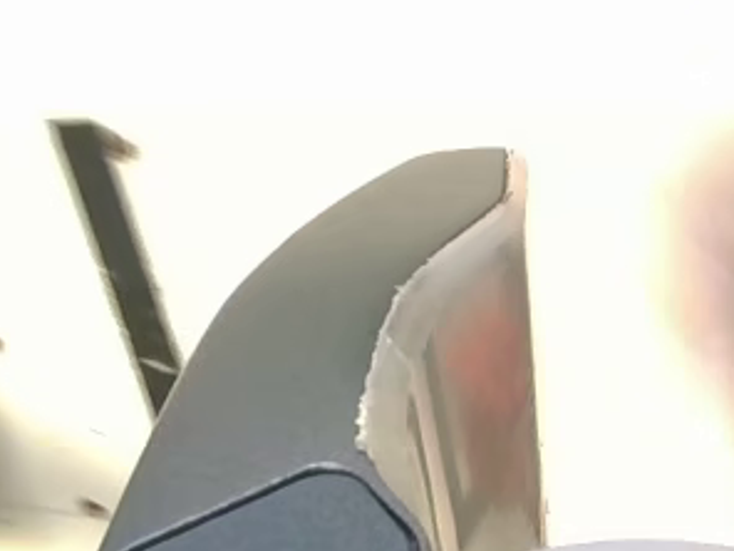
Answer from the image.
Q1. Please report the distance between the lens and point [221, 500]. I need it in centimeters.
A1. ~7.5cm

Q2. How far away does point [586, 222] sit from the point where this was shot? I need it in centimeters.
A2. ~23.3cm

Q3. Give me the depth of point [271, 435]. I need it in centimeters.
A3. ~7.9cm

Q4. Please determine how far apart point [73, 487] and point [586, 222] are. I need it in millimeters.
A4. ~221mm

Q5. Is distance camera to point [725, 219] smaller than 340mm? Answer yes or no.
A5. Yes

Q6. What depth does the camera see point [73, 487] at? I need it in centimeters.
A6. ~36.3cm

